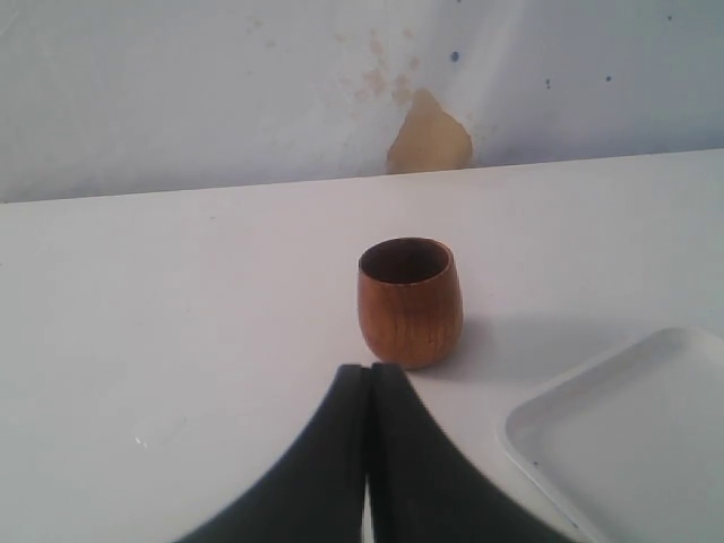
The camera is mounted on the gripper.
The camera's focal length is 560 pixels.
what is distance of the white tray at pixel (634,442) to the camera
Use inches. 12.6 inches
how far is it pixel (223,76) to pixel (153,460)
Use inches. 19.0 inches
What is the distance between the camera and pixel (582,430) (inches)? 13.1 inches
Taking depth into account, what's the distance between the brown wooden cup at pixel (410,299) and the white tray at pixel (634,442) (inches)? 6.0 inches
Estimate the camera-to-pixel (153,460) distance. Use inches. 14.1 inches
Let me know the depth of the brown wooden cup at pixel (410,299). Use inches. 14.1 inches
